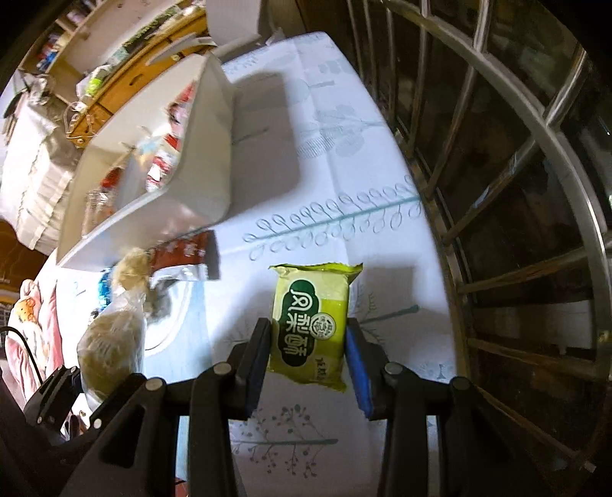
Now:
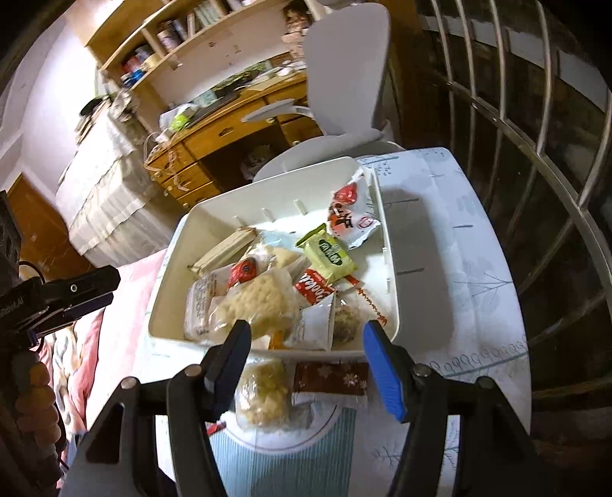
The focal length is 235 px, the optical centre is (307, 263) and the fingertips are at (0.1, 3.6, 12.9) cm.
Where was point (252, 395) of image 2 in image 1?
[120, 288]
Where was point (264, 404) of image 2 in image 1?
[128, 291]
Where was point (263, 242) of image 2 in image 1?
[138, 154]
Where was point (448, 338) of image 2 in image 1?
[292, 185]
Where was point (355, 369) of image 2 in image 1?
[195, 239]
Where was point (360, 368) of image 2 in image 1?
[200, 238]
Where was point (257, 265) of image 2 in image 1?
[121, 172]
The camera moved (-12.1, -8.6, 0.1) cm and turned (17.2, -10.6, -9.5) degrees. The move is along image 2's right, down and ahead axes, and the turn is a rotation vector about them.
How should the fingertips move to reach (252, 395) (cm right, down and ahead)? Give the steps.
Match in image 1: (120, 288)
Lens distortion: too large to triangulate
Estimated depth: about 22.8 cm
Right of the camera: about -6.1 cm
Down from the camera: about 14.8 cm
From the fingertips = (right, down, depth) - fingertips = (-6.1, 14.8, 22.8) - (0.1, 3.6, 12.9) = (-6.2, 11.2, 9.9) cm
Between the fingers? no
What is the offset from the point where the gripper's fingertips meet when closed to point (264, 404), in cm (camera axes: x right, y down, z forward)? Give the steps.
Match in image 1: (128, 291)
Lens distortion: too large to triangulate
Estimated depth: about 22.2 cm
Right of the camera: about -4.7 cm
Down from the camera: about 15.5 cm
From the fingertips = (right, down, depth) - fingertips = (-4.7, 15.5, 22.2) - (0.1, 3.6, 12.9) = (-4.8, 11.9, 9.3) cm
Between the fingers? no
